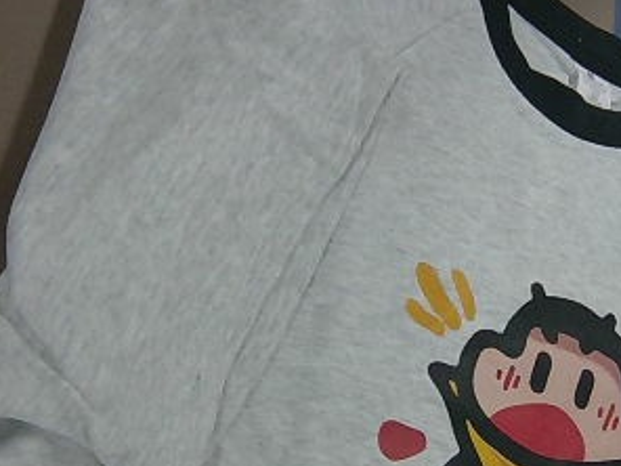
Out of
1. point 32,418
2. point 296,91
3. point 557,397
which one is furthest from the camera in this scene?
point 557,397

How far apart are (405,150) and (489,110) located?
0.197 ft

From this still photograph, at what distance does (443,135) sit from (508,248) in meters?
0.060

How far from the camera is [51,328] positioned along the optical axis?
32.1 cm

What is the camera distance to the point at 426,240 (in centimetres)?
42.5

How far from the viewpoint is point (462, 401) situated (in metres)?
0.411

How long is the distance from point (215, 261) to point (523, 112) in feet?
0.630

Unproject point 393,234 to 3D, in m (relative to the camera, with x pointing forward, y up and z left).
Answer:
(0.416, 0.000, -0.035)

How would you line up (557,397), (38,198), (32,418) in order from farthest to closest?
1. (557,397)
2. (38,198)
3. (32,418)

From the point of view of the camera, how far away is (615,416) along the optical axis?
455mm

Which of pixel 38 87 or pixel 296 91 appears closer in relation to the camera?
pixel 38 87

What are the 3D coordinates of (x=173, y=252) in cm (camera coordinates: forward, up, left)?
(35.9, -0.7, 4.9)

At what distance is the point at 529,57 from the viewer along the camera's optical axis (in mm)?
493

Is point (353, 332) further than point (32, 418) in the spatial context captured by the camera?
Yes

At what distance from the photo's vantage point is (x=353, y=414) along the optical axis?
0.381 m

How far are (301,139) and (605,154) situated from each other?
0.186 meters

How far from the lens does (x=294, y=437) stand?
36.5cm

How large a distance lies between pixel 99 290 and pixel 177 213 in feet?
0.147

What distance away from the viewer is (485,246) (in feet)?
1.446

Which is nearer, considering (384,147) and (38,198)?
(38,198)

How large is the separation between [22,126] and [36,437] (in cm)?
10.8

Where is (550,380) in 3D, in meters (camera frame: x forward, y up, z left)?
(0.439, -0.068, -0.110)

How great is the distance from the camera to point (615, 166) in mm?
503
